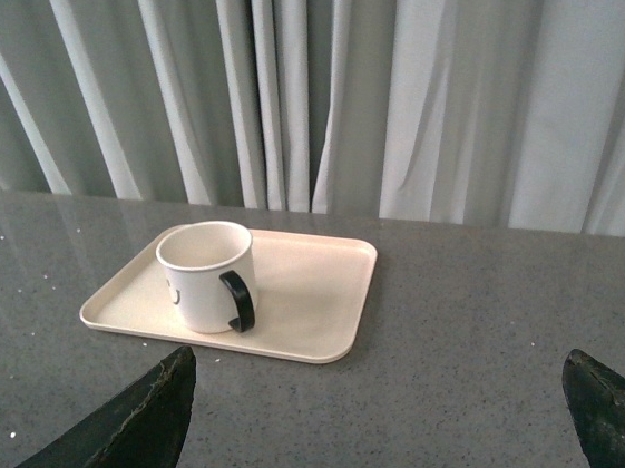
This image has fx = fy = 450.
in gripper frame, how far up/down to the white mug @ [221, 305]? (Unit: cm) 18.8 down
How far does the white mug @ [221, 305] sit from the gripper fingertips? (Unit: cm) 36.2
